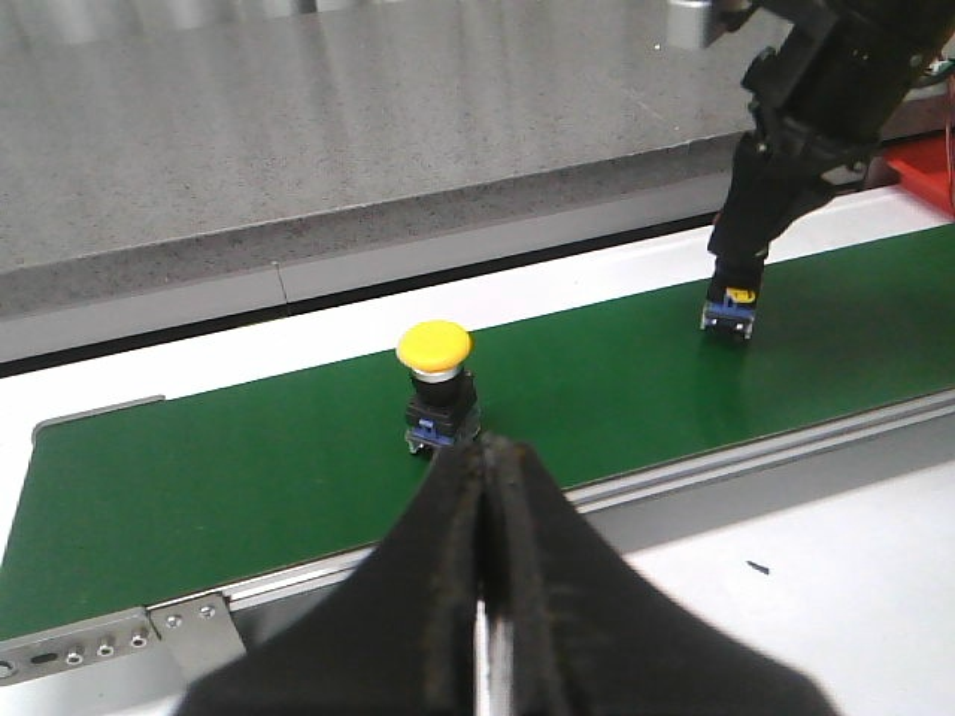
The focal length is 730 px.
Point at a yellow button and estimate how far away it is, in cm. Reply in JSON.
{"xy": [436, 346], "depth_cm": 35.5}
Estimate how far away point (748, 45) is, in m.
0.86
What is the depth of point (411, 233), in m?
0.63
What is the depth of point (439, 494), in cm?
9.9
